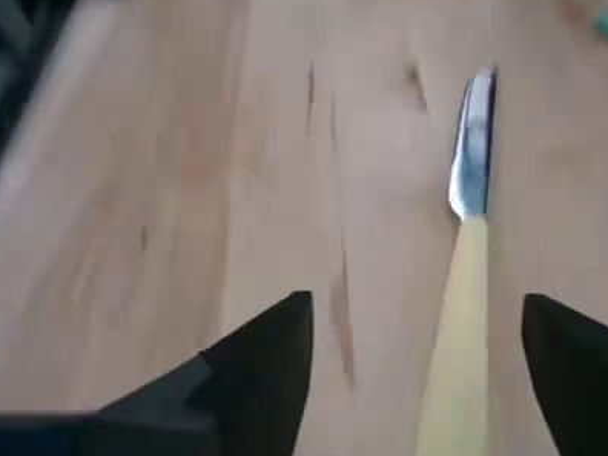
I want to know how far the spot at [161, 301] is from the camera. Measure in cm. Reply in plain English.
That's 18.7 cm.
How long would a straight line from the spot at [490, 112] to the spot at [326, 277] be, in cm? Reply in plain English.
That's roughly 11.9 cm.
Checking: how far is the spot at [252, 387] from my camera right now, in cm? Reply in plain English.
Close to 6.9 cm.
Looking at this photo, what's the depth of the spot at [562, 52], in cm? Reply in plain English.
Close to 25.7 cm.
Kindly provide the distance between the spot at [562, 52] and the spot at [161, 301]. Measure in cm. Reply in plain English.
I'd say 23.8 cm.
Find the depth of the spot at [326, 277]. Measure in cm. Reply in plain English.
About 18.5 cm.
